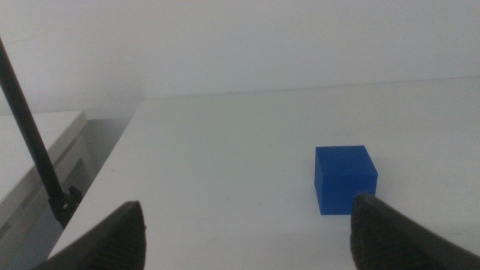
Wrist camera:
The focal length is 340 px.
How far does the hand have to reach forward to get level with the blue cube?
~17.2 centimetres.
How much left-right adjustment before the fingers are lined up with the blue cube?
9.2 centimetres to the right.
